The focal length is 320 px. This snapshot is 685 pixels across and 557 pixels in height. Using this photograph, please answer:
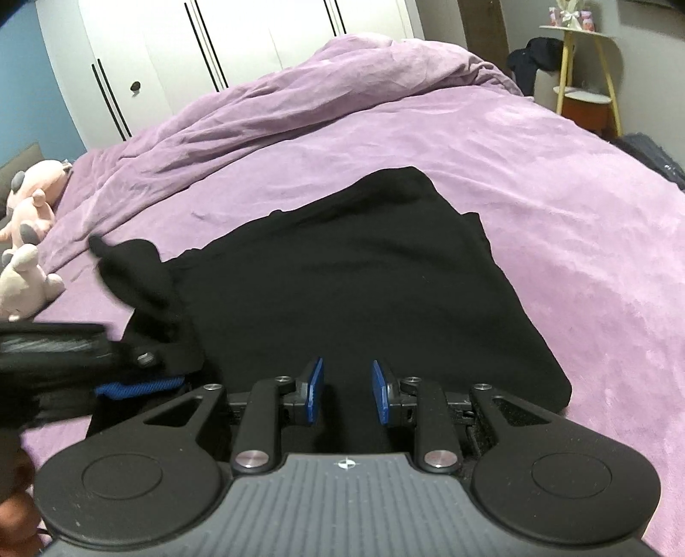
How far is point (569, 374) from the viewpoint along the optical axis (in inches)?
5.40

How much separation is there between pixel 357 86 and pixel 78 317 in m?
0.74

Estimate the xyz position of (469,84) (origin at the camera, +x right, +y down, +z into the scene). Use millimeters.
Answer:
(344, -577, 717)

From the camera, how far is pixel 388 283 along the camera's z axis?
0.20 m

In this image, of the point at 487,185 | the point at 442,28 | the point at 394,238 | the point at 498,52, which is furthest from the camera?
the point at 442,28

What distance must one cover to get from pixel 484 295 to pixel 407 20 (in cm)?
216.7

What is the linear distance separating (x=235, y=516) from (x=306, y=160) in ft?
1.70

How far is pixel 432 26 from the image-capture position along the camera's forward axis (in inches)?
105.30

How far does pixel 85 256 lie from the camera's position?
0.59m

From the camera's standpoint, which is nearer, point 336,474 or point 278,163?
point 336,474

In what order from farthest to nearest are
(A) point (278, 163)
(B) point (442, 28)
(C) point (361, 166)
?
(B) point (442, 28)
(A) point (278, 163)
(C) point (361, 166)

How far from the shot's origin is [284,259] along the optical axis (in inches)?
9.60

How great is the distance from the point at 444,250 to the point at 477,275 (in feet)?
0.11

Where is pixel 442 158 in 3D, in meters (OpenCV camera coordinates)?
(0.117, -0.159, 0.357)

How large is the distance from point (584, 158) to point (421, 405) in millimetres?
400

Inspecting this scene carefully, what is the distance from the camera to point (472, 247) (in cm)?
20.7

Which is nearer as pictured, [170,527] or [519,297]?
[170,527]

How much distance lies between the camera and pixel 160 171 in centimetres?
65.4

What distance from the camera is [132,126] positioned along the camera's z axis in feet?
5.42

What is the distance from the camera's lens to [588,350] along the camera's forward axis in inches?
5.60

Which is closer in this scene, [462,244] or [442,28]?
[462,244]

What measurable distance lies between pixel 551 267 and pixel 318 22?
2082mm

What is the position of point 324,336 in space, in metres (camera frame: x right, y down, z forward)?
(-0.013, 0.027, 0.182)
